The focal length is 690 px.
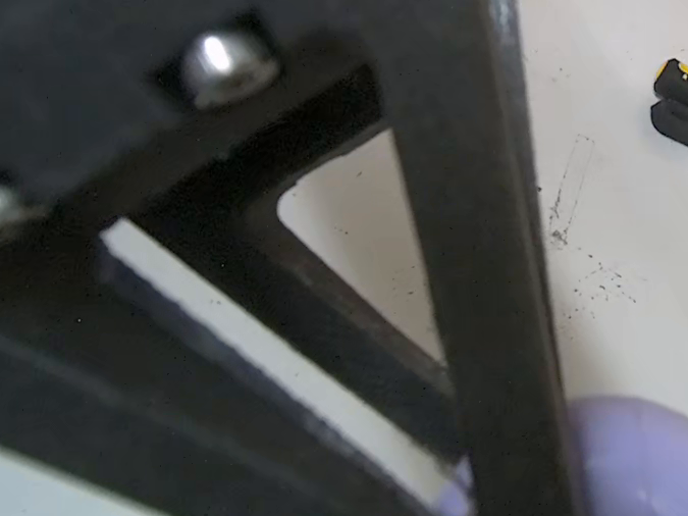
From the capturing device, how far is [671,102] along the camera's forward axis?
1.374ft

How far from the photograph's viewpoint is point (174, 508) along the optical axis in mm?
75

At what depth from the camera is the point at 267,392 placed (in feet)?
0.27

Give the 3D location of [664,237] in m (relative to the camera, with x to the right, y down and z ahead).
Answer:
(0.186, -0.008, 0.378)

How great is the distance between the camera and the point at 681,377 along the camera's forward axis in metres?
0.33

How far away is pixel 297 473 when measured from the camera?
7.5 centimetres

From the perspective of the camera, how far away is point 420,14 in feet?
0.18

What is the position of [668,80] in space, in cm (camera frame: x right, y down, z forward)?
(21.5, -11.2, 42.2)

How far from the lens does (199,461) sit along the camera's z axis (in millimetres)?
73

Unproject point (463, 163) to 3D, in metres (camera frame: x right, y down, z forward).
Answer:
(0.010, -0.008, 0.060)

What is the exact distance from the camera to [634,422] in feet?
0.28

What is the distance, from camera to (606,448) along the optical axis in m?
0.08
